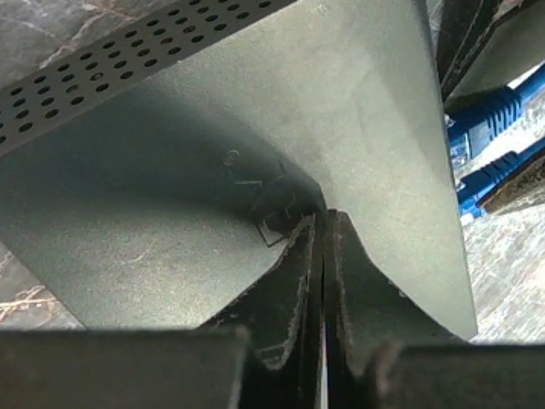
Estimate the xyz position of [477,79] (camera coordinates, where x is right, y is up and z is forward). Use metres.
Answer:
(0.058, 0.036, 0.164)

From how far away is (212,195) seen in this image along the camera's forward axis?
13.2 cm

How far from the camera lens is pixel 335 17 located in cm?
11.9

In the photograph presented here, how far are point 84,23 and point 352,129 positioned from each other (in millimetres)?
62

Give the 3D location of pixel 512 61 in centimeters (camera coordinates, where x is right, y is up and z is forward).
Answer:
(6.7, 4.0, 16.0)

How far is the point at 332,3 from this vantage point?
0.117 meters

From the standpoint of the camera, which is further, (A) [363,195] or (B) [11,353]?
(A) [363,195]

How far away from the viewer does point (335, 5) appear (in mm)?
118

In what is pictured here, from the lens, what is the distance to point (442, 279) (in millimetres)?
189

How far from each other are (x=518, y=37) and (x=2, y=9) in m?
0.121

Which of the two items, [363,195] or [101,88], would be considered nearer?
[101,88]

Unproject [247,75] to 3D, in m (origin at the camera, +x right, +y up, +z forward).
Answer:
(-0.005, 0.026, 0.118)

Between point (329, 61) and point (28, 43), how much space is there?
0.061 meters

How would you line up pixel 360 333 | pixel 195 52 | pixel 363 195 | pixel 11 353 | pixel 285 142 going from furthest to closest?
pixel 363 195
pixel 285 142
pixel 195 52
pixel 360 333
pixel 11 353

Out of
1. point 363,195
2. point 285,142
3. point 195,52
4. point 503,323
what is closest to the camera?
point 195,52

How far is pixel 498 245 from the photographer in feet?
0.807

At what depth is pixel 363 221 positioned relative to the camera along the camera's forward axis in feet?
0.518

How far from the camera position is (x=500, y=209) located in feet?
0.530

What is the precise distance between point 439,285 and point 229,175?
0.092 meters

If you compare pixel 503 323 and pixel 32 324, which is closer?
pixel 32 324

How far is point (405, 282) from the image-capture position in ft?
0.595

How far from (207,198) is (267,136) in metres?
0.019
